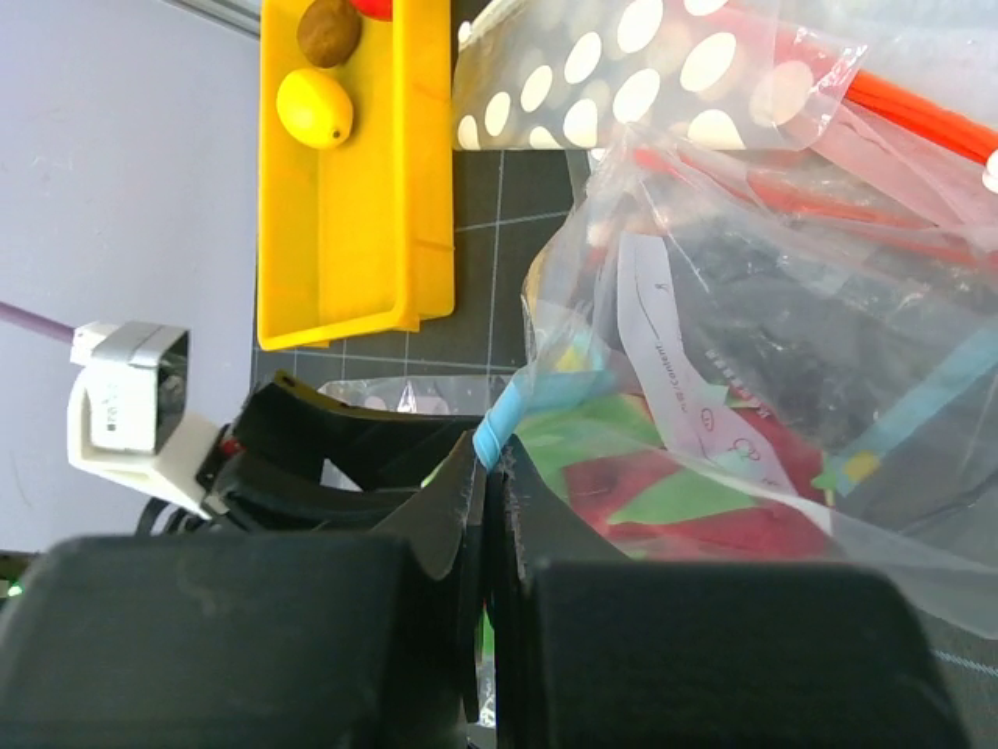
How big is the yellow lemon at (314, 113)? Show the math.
Real size ≈ 6.8 cm
Edge pixels: (314, 70), (314, 147)
Apparent size = 147 − 70 = 77 px
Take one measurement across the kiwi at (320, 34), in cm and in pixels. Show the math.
Real size ≈ 6.2 cm
Edge pixels: (297, 34), (359, 34)
Apparent size = 359 − 297 = 62 px
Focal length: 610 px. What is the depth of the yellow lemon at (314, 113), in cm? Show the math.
Depth = focal length × real size ÷ apparent size = 610 × 6.8 ÷ 77 = 53.9 cm
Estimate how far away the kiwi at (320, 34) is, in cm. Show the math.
Depth = focal length × real size ÷ apparent size = 610 × 6.2 ÷ 62 = 61.0 cm
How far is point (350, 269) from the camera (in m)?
0.597
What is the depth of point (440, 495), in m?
0.099
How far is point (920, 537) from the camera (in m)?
0.249
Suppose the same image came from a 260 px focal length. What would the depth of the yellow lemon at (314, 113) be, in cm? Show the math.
Depth = focal length × real size ÷ apparent size = 260 × 6.8 ÷ 77 = 23.0 cm
